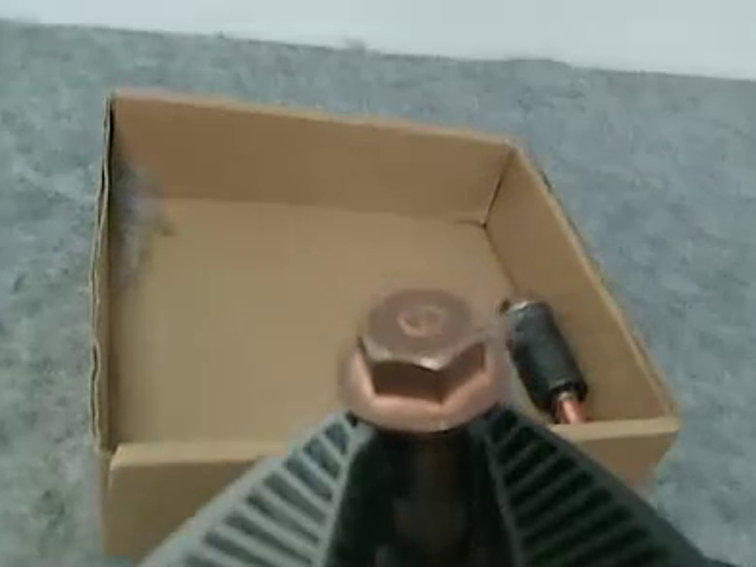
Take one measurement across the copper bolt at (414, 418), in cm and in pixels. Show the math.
True size ~ 3.0 cm
Edge pixels: (393, 506), (445, 293)
Size in pixels = sqrt((445 - 393)**2 + (506 - 293)**2) = 219 px
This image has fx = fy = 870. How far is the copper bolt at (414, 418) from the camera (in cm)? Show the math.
Depth = focal length * true size / size in pixels = 870 * 3.0 / 219 = 11.9 cm
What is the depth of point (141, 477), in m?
0.180
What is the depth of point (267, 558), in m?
0.091
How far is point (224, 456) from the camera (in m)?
0.187
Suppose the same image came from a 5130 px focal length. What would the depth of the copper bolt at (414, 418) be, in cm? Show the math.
Depth = focal length * true size / size in pixels = 5130 * 3.0 / 219 = 70.3 cm
